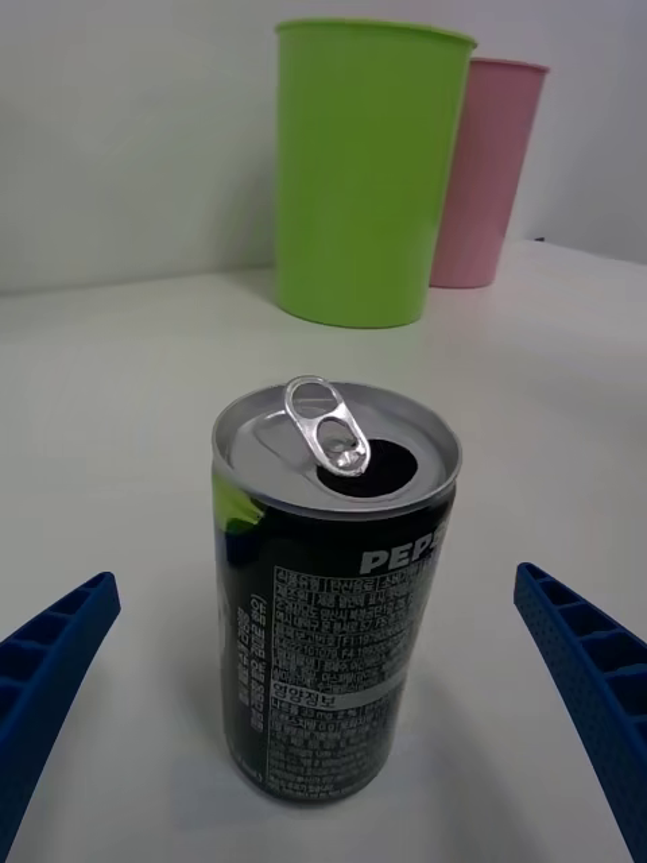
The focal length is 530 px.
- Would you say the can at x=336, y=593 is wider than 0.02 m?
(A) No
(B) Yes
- (B) Yes
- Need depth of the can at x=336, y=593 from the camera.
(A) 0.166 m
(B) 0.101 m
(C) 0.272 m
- (B) 0.101 m
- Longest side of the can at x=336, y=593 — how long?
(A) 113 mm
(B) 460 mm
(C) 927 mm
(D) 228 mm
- (A) 113 mm
